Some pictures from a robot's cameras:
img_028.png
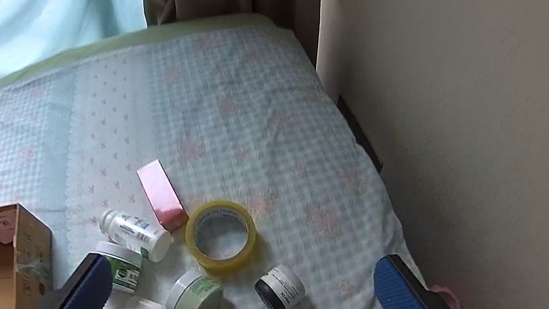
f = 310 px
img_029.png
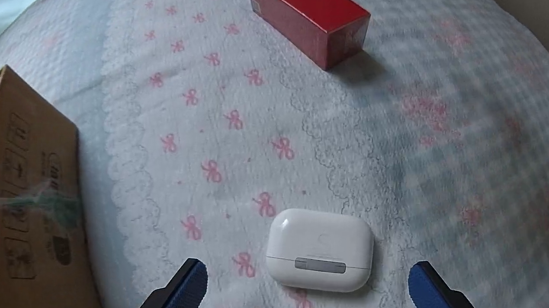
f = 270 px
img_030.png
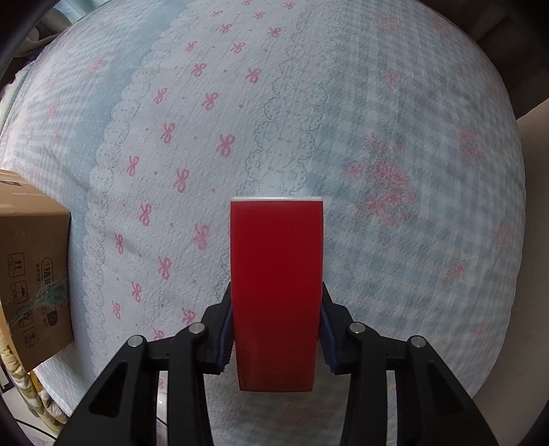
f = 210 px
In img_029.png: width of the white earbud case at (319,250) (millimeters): 57
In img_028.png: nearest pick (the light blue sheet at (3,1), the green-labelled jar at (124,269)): green-labelled jar
